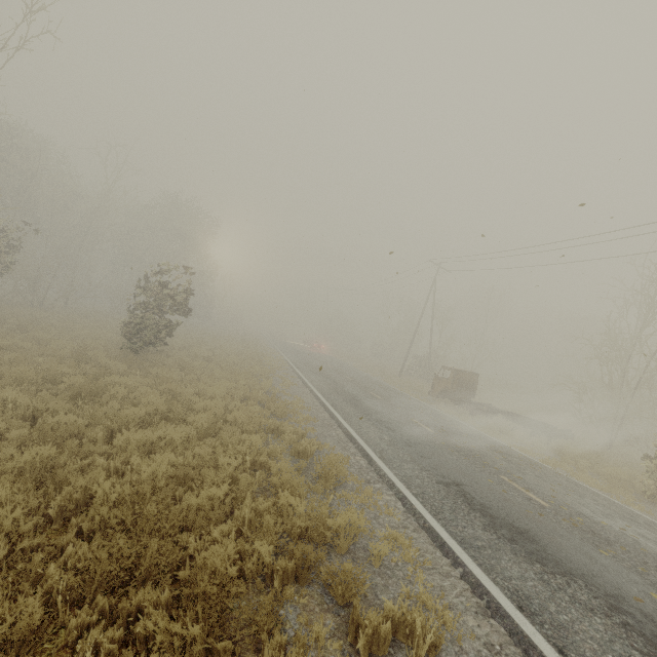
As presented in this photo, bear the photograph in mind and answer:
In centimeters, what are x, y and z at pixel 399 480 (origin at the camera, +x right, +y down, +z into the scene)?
(171, 366, 788)

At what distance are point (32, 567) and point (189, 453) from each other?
3232 mm

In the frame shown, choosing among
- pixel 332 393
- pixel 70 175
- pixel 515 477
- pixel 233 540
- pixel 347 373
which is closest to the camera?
pixel 233 540

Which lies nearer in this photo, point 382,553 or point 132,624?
point 132,624

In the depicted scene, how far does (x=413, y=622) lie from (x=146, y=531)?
346cm

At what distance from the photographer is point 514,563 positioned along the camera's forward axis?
5461mm

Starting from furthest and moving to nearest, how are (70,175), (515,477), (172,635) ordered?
1. (70,175)
2. (515,477)
3. (172,635)

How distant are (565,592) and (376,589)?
2962mm

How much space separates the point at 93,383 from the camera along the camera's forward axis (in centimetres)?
1017

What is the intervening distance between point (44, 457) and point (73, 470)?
499 mm

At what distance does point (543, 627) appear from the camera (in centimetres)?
425

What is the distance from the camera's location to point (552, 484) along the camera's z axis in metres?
9.73

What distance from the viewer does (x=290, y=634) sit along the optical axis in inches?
143

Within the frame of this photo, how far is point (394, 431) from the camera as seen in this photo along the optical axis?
1180cm

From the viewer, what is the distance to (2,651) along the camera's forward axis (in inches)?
112

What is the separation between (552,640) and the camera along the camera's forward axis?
13.4 feet

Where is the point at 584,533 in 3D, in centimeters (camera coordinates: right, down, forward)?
(538, 431, 691)

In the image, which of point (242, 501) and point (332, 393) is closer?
point (242, 501)

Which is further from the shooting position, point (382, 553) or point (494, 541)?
point (494, 541)

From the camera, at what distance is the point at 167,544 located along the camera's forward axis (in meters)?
4.19
